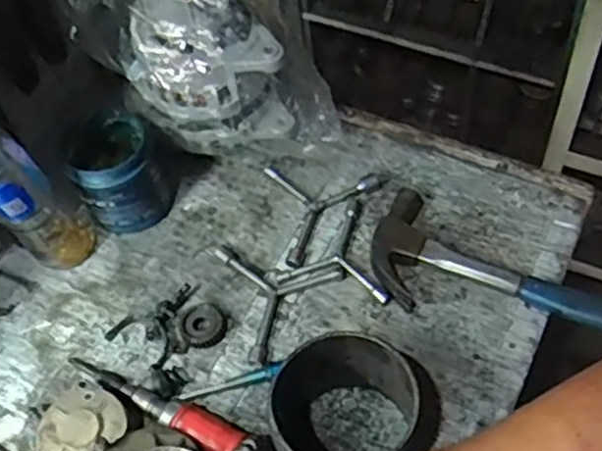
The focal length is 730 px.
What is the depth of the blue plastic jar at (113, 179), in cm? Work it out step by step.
Edge pixels: (90, 117), (149, 228)
Real span across the view ~ 13.3 cm
Span in pixels = sqrt((149 - 90)**2 + (228 - 117)**2) = 126 px
Distance = focal length * real span / span in pixels = 730 * 13.3 / 126 = 77.1 cm
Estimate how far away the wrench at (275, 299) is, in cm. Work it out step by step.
Edge pixels: (210, 250), (344, 275)
Real span across the view ~ 13.9 cm
Span in pixels = sqrt((344 - 210)**2 + (275 - 250)**2) = 136 px
Distance = focal length * real span / span in pixels = 730 * 13.9 / 136 = 74.6 cm
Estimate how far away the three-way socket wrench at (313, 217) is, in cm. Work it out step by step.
Edge pixels: (267, 176), (387, 177)
Real span across the view ~ 12.8 cm
Span in pixels = sqrt((387 - 267)**2 + (177 - 176)**2) = 120 px
Distance = focal length * real span / span in pixels = 730 * 12.8 / 120 = 77.9 cm
